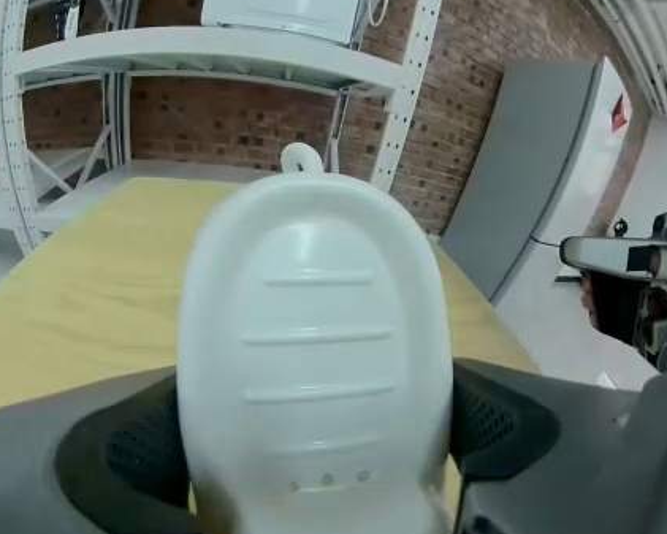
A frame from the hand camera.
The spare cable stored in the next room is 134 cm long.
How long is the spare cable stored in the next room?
The spare cable is 134 cm long.
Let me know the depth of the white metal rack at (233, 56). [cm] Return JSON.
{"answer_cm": 31}
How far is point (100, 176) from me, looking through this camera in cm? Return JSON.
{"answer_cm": 60}
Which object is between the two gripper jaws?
An oval dish with raised ridges
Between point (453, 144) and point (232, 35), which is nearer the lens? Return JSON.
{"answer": "point (232, 35)"}
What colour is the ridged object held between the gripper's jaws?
The ridged object is white.
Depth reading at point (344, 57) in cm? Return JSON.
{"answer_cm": 35}
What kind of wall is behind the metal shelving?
The wall behind the shelving is made of brick.
